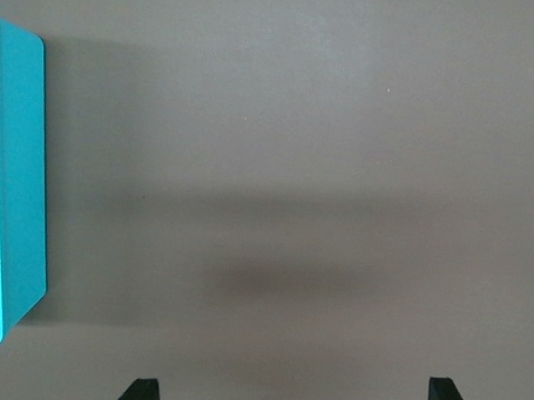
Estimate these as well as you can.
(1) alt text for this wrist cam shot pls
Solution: A plain grey surface with soft shadows, a bright blue object cut off on one side and two dark gripper tips at the bottom.
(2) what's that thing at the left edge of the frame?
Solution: It's a flat-sided bright blue object with angled corners, possibly a box or block, cut off by the frame.
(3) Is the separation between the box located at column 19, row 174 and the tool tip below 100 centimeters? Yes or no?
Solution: Yes.
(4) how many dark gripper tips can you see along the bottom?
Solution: Two dark gripper tips are visible.
